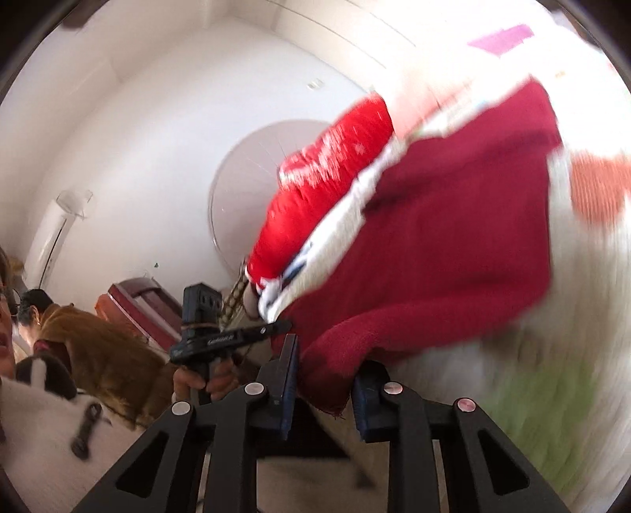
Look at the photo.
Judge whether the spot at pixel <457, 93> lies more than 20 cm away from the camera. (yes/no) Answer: Yes.
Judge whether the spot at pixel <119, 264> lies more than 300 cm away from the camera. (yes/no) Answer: No.
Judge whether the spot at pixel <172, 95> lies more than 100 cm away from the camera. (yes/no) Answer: Yes.
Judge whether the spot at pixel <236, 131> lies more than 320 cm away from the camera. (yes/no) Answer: No.
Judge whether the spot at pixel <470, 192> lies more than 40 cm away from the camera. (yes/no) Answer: No.
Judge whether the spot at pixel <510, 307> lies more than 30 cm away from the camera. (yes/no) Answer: No.
